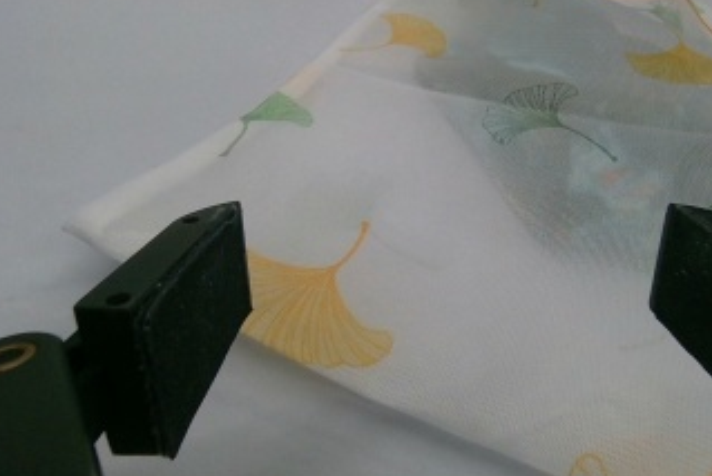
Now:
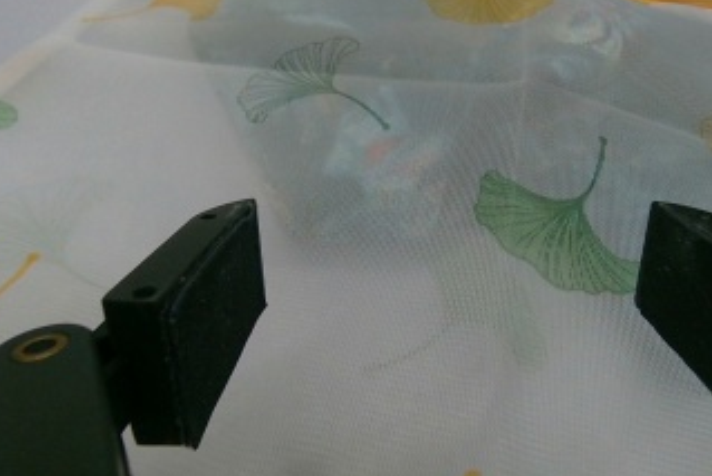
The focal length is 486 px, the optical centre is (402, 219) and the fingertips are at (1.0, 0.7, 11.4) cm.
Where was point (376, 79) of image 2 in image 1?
[595, 119]
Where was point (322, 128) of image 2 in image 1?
[559, 154]
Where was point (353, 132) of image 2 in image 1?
[586, 160]
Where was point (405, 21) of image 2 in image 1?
[612, 75]
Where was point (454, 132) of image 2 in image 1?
[673, 169]
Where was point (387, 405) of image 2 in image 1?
[641, 379]
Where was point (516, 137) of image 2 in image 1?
out of view
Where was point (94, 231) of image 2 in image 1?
[389, 213]
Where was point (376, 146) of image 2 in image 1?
[607, 173]
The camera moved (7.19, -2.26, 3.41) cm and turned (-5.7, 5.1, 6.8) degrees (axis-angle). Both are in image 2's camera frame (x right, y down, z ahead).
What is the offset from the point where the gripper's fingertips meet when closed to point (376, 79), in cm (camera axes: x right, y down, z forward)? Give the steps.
Match in image 1: (595, 119)
Lens distortion: small
With the camera's turn undone = (595, 119) rotated by (5.7, -5.1, -6.8) degrees = (535, 51)
Parallax in x = 535 - 376 = 159 px
Pixels from centre = 535 - 402 = 133 px
Depth = (focal length * move right - pixels from centre * move ahead) / parallax = (486 * 7.19 - 133 * 3.41) / 159 = (3494.34 - 453.53) / 159 = 3040.81 / 159 = 19.1 cm
Right of the camera = (x - centre x) * depth / focal length = (376 - 402) * 19.1 / 486 = -1.0 cm
Down from the camera = (y - centre y) * depth / focal length = (79 - 219) * 19.1 / 486 = -5.5 cm
From the fingertips = (right, down, depth) - fingertips = (-1.0, -5.5, 19.1) - (1.0, 0.7, 11.4) = (-2.0, -6.2, 7.7) cm
If I closed now, would that point be between the fingertips? no
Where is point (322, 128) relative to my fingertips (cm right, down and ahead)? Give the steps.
Match in image 1: (559, 154)
Lens distortion: small
With the camera's turn undone = (559, 154) rotated by (5.7, -5.1, -6.8) degrees = (504, 91)
Parallax in x = 504 - 322 = 182 px
Pixels from centre = 504 - 402 = 102 px
Depth = (focal length * move right - pixels from centre * move ahead) / parallax = (486 * 7.19 - 102 * 3.41) / 182 = (3494.34 - 347.82) / 182 = 3146.52 / 182 = 17.3 cm
Right of the camera = (x - centre x) * depth / focal length = (322 - 402) * 17.3 / 486 = -2.8 cm
Down from the camera = (y - centre y) * depth / focal length = (128 - 219) * 17.3 / 486 = -3.2 cm
From the fingertips = (right, down, depth) - fingertips = (-2.8, -3.2, 17.3) - (1.0, 0.7, 11.4) = (-3.8, -3.9, 5.9) cm
If I closed now, would that point be between the fingertips? no
